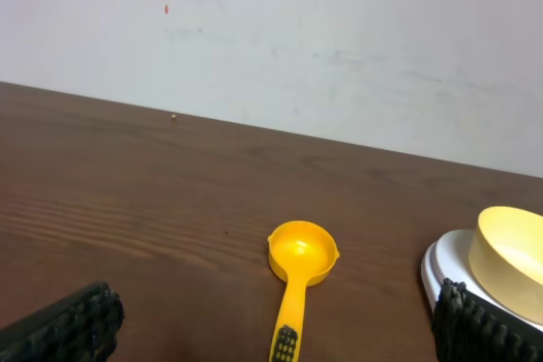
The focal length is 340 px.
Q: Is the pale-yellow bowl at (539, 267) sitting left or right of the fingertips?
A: Right
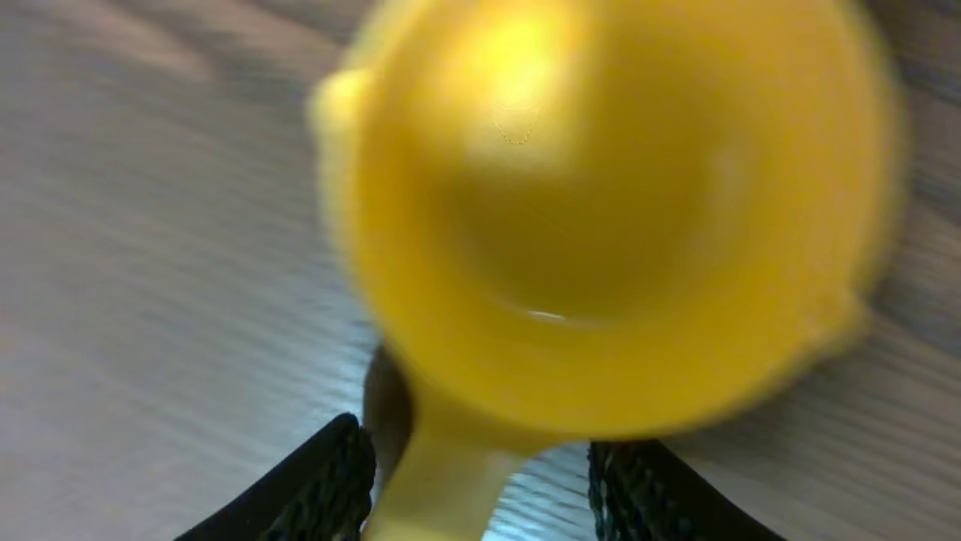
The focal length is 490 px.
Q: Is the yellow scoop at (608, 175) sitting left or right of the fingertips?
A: Right
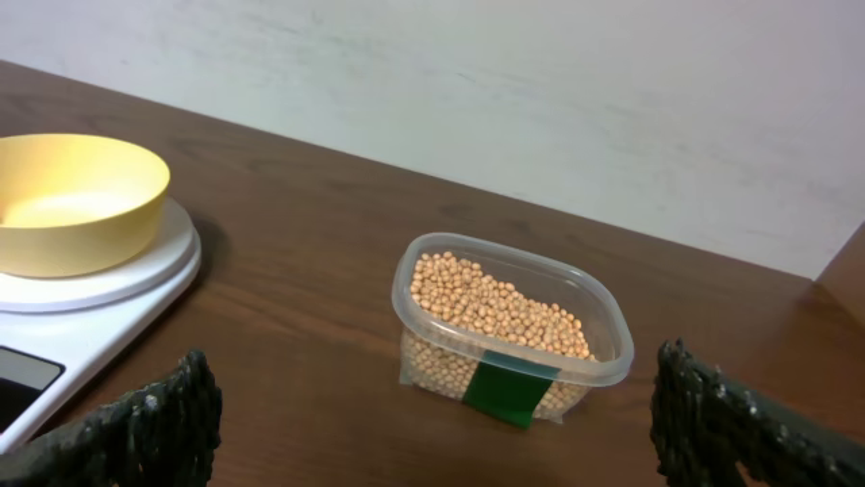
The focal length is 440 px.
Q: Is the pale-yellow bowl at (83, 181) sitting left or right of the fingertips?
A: Left
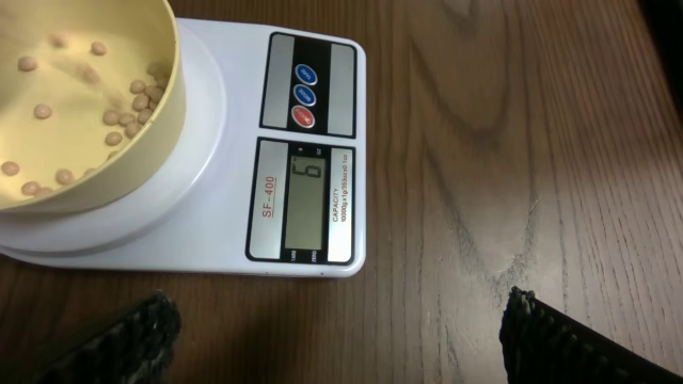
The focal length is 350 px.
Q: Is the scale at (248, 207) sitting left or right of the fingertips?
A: Left
